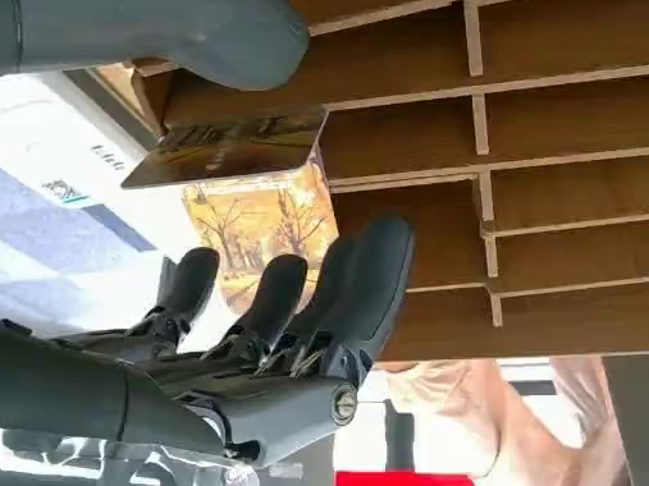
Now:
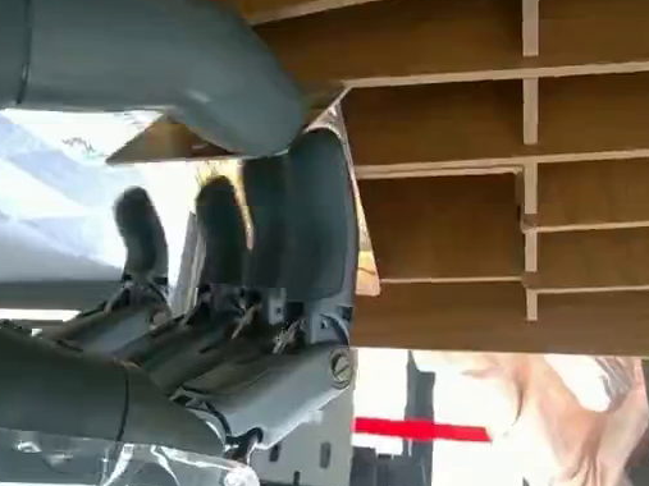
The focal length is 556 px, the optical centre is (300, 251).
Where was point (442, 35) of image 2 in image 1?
[400, 61]
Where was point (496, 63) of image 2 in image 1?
[448, 83]
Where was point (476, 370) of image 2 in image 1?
[452, 407]
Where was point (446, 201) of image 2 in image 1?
[413, 218]
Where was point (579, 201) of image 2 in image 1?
[530, 206]
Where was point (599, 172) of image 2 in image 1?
[546, 180]
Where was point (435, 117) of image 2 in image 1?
[399, 135]
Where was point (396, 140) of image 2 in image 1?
[365, 156]
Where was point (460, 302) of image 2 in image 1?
[431, 313]
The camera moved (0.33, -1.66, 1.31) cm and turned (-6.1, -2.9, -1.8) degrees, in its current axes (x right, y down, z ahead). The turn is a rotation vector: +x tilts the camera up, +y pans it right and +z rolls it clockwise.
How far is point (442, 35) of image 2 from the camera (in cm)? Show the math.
In image 1: (400, 61)
Lens distortion: small
With the camera's turn undone = (400, 61) rotated by (6.1, 2.9, 1.8) degrees = (442, -6)
Shift in y = -6 - 35 = -41 px
Pixels from centre = -6 - 251 = -257 px
Depth = (focal length * move down - pixels from centre * move ahead) / shift = (556 * (-1.66) - (-257) * 1.31) / (-41) = (-922.96 - (-336.67)) / (-41) = -586.29 / (-41) = 14.3 cm
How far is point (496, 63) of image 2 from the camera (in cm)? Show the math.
In image 1: (448, 83)
Lens distortion: small
With the camera's turn undone = (448, 83) rotated by (6.1, 2.9, 1.8) degrees = (492, 18)
Shift in y = 18 - 63 = -45 px
Pixels from centre = 18 - 251 = -233 px
Depth = (focal length * move down - pixels from centre * move ahead) / shift = (556 * (-1.66) - (-233) * 1.31) / (-45) = (-922.96 - (-305.23)) / (-45) = -617.73 / (-45) = 13.7 cm
